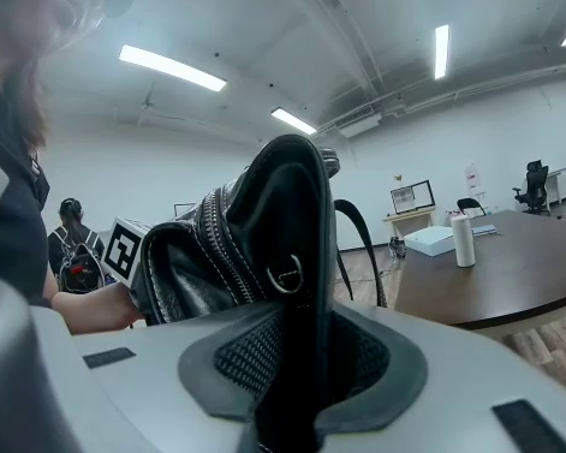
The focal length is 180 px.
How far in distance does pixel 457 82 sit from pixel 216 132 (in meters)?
5.366

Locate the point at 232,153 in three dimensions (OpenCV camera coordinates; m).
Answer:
(-1.162, -1.615, 3.851)

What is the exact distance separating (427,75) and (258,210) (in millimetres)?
4902

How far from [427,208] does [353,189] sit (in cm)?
196.0

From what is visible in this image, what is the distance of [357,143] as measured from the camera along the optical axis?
4.128 meters

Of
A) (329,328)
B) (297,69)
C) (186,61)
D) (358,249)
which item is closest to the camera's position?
(329,328)

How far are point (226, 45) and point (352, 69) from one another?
2179 mm

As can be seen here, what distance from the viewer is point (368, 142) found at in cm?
393.1

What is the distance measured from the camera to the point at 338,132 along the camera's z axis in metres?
4.313

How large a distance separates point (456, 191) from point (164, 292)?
15.293 ft

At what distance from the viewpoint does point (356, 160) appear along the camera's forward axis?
13.823 feet

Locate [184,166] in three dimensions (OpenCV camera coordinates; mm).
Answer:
(-1833, -1056, 3076)

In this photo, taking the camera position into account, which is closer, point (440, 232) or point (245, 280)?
point (245, 280)

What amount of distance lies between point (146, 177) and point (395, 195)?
4623mm

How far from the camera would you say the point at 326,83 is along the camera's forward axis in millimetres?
2850

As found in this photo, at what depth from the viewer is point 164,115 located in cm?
255.1

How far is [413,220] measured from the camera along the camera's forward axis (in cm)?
347.3

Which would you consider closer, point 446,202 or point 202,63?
point 202,63

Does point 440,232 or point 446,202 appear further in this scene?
point 446,202

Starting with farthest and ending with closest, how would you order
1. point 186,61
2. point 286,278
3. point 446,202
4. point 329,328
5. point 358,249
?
point 358,249
point 446,202
point 186,61
point 286,278
point 329,328

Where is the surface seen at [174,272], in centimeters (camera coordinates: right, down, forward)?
(-7.9, 3.4, 12.5)

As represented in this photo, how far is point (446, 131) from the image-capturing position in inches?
105.97

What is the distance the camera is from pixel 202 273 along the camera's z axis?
122 millimetres
